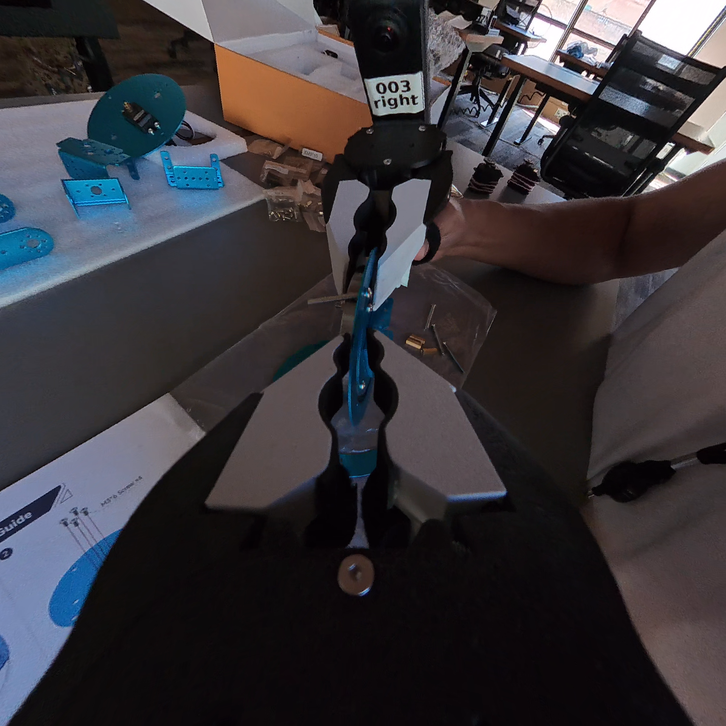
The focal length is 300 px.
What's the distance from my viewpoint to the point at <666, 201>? Roughly 32.2 centimeters
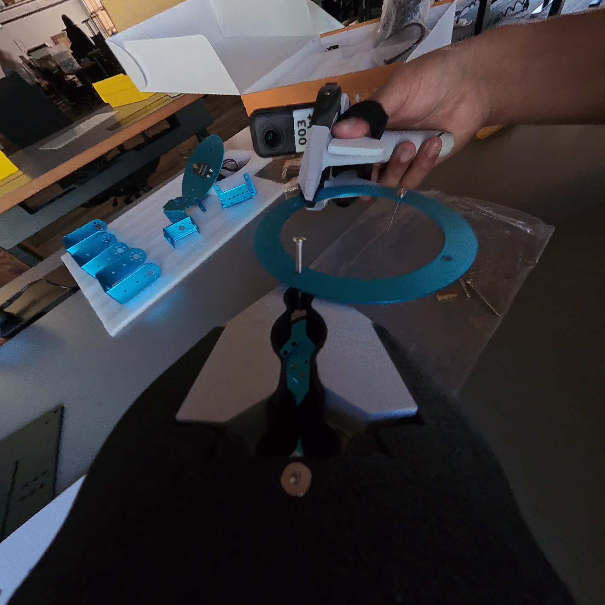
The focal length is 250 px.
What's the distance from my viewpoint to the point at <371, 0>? Roughly 168.5 centimeters
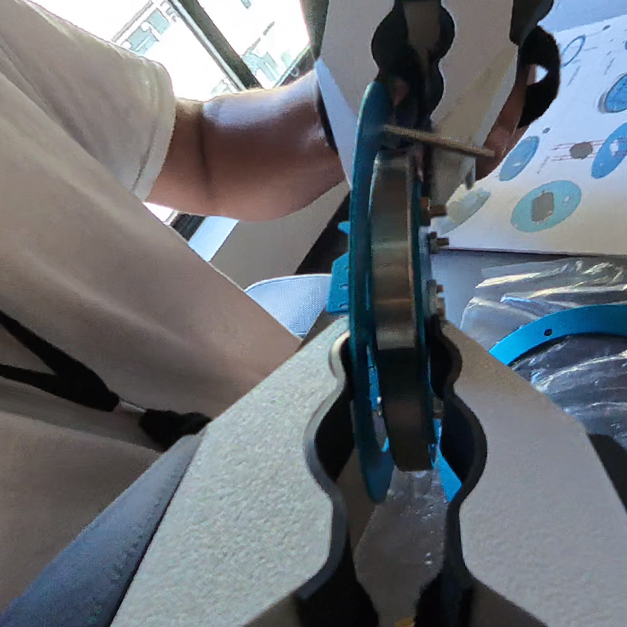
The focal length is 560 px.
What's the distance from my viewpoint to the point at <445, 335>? Roughly 12.2 centimeters
